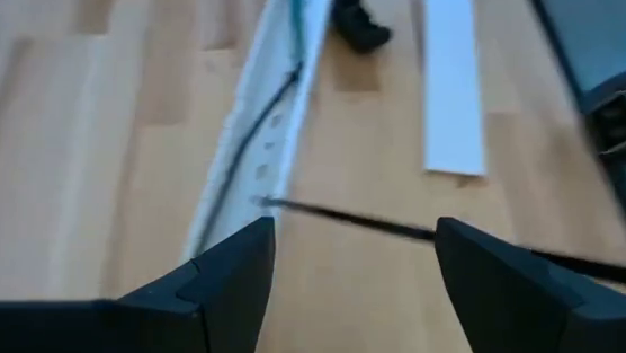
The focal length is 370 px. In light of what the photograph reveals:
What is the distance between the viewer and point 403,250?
28.2 centimetres

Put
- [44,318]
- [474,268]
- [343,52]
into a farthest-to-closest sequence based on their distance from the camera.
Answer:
[343,52] > [474,268] > [44,318]

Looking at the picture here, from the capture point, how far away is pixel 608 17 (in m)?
0.389

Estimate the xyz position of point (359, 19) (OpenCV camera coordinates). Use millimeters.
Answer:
(46, -155, 359)

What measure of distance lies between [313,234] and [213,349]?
0.723 feet

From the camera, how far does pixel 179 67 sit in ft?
1.134

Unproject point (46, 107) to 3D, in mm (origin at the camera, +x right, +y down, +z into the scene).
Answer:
(-234, -60, 321)

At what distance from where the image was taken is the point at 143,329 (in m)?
0.045

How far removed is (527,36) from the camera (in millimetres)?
382

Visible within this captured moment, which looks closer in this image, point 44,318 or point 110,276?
point 44,318

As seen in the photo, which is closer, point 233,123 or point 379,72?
point 233,123

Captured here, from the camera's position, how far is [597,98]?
1.080ft

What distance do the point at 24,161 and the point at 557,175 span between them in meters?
0.451

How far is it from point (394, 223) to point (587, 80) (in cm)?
25.3

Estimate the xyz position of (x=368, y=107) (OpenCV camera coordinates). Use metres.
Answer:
(0.051, -0.063, 0.335)

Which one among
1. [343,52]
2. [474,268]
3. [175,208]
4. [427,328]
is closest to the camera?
[474,268]

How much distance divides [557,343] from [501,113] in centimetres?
32.1

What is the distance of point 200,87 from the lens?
1.106 ft

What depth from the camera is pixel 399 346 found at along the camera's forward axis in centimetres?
25.3

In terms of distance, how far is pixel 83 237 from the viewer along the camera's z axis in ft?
0.907

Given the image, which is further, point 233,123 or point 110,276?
point 233,123

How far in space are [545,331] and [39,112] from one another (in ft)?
1.270

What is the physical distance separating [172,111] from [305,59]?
0.133m
